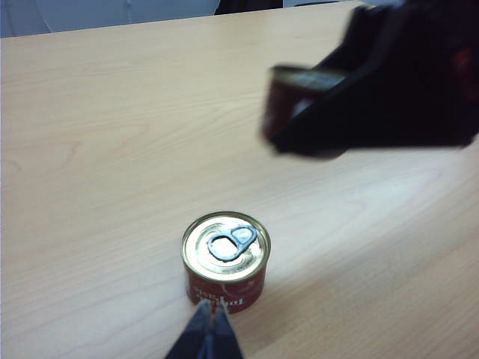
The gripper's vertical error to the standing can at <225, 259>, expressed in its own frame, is 2 in down.
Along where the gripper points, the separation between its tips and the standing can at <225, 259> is 3 in.
